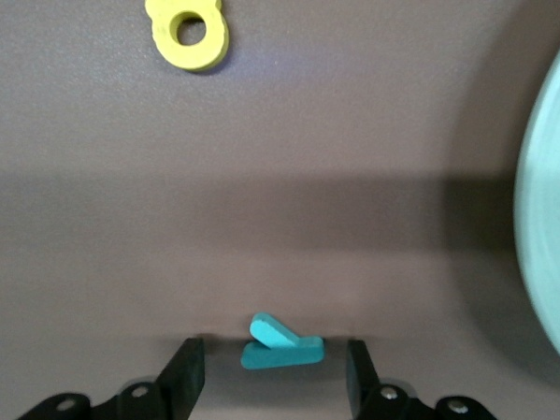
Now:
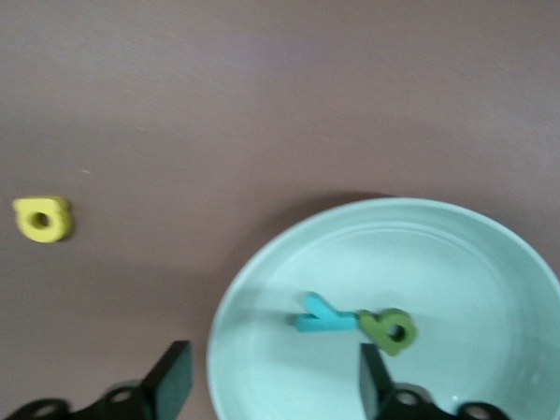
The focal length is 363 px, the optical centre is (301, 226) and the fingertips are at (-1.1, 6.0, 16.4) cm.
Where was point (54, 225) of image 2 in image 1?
[208, 37]
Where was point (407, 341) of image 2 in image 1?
out of view
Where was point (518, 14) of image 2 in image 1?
out of view
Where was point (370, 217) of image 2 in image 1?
out of view
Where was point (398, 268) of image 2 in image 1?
out of view
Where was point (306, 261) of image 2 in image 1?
out of view
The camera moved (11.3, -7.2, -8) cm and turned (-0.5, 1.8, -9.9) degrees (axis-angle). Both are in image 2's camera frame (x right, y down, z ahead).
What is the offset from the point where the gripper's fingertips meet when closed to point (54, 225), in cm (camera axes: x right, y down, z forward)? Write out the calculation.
In image 1: (208, 37)
Lens distortion: small
Corrected for the turn = (208, 37) rotated by (0.5, -1.8, 9.9) degrees = (230, 17)
Shift in y = 17 - 225 = -208 px
Pixels from centre = 17 - 226 = -209 px
Depth = (focal length × move down - pixels from centre × move ahead) / shift = (363 × (-7.2) - (-209) × (-8)) / (-208) = (-2613.6 - 1672) / (-208) = -4285.6 / (-208) = 20.6 cm
Right of the camera ≈ -14.2 cm
Down from the camera ≈ 0.0 cm
Offset = (right, down, depth) - fingertips = (-14.2, 0.0, 20.6) - (-1.1, 6.0, 16.4) = (-13.1, -6.0, 4.2) cm
Between the fingers? no
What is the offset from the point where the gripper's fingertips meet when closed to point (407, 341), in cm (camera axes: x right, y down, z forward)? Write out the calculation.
In image 1: out of view, so can't triangulate
Estimated depth ≈ 21.0 cm
Right of the camera = (x - centre x) × depth / focal length = (407 - 301) × 21.0 / 363 = 6.1 cm
Down from the camera = (y - centre y) × depth / focal length = (341 - 226) × 21.0 / 363 = 6.7 cm
Offset = (right, down, depth) - fingertips = (6.1, 6.7, 21.0) - (-1.1, 6.0, 16.4) = (7.2, 0.7, 4.6) cm
Between the fingers? no
